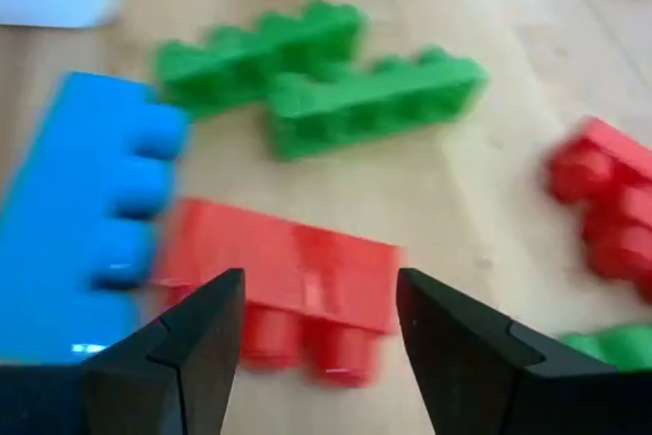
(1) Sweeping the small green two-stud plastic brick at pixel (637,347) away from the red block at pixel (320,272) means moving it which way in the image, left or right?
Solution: right
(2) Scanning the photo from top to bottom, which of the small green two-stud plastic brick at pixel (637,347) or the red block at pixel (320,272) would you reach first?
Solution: the red block
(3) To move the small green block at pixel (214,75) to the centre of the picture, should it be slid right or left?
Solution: right
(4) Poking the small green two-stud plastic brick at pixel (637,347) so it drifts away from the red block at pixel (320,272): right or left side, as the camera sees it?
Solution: left
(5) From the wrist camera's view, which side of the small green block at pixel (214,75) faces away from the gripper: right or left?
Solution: left
